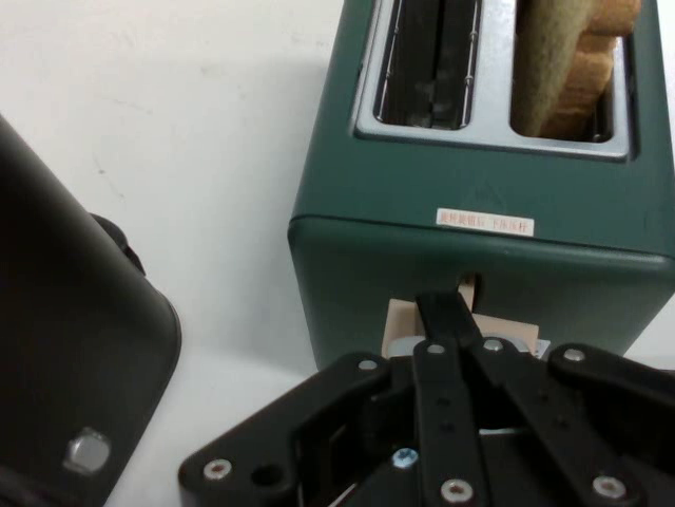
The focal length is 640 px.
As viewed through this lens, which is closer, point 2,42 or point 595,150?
point 595,150

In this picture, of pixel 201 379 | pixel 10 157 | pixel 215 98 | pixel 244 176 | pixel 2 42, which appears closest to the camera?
pixel 10 157

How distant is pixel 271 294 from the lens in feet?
1.249

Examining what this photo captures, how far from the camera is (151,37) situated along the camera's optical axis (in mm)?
499

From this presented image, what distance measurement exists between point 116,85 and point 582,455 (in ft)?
1.490

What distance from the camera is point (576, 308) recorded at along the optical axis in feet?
0.724

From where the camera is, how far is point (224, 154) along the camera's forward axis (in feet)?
1.433

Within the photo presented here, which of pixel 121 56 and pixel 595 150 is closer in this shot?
pixel 595 150

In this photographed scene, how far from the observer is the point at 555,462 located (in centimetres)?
10.0

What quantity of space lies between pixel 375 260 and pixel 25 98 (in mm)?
374

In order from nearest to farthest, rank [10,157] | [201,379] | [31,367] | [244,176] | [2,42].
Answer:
[10,157]
[31,367]
[201,379]
[244,176]
[2,42]

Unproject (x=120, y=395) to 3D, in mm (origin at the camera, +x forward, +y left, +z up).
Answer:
(308, 104, -69)

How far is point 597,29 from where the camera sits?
0.220 meters

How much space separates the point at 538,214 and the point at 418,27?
183 millimetres

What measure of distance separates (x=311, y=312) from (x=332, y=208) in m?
0.065

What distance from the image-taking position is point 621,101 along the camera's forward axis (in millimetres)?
228

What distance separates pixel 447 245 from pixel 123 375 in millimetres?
181

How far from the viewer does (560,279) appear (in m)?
0.207

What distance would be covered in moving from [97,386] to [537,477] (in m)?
0.232

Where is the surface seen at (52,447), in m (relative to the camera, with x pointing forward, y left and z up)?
(0.270, 0.120, -0.082)

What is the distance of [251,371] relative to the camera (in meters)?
0.357

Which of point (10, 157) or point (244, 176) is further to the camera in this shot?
point (244, 176)

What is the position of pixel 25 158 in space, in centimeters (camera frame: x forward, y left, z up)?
(22.6, 11.0, 3.3)
